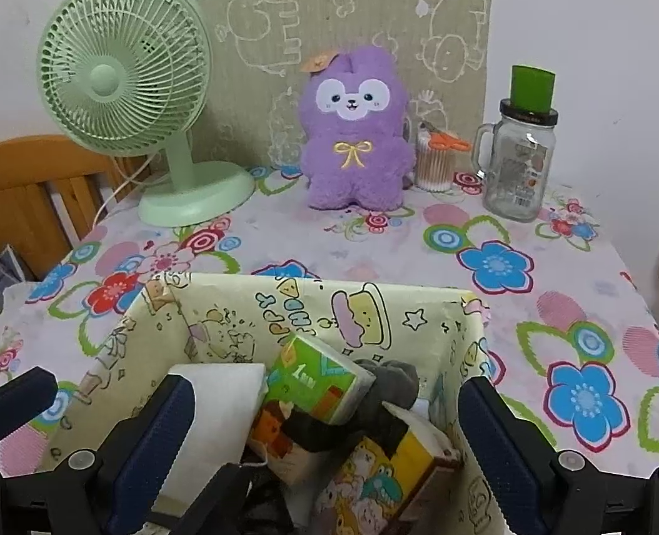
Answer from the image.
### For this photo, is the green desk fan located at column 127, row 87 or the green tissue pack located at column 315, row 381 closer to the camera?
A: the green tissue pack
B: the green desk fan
A: the green tissue pack

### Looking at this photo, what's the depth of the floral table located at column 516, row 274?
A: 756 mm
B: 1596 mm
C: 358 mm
C: 358 mm

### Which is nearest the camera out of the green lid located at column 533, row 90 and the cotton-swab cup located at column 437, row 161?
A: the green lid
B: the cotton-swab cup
A: the green lid

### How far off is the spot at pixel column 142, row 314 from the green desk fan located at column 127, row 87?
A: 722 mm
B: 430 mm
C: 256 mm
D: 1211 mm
C: 256 mm

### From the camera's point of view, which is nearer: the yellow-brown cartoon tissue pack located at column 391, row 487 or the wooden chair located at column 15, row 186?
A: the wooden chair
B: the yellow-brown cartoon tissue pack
B: the yellow-brown cartoon tissue pack

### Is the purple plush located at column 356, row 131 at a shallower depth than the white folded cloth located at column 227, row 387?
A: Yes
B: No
B: No

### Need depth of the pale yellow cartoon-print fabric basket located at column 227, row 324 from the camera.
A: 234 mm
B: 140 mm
A: 234 mm

